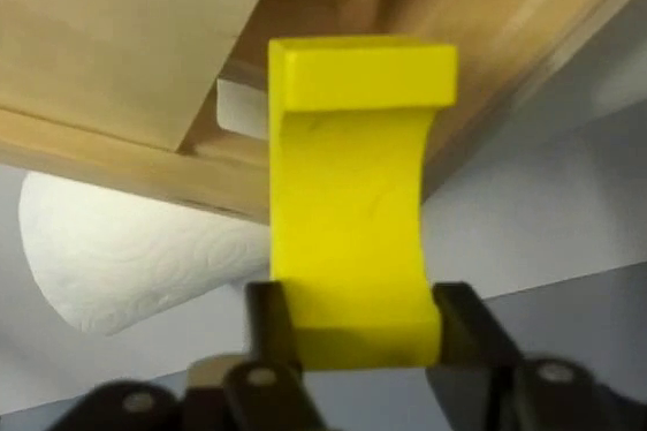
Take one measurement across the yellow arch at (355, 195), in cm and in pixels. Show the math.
Real size ≈ 6.3 cm
Edge pixels: (347, 368), (364, 37)
Size in the image = √((364 - 347)² + (368 - 37)²) = 331 px
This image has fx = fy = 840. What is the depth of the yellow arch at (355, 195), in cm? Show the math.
Distance from the camera = focal length × real size / size in the image = 840 × 6.3 / 331 = 16.0 cm
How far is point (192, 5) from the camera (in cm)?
19.5
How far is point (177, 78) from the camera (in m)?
0.215
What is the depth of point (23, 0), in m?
0.195
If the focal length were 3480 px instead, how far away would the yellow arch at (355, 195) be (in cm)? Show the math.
Distance from the camera = focal length × real size / size in the image = 3480 × 6.3 / 331 = 66.2 cm
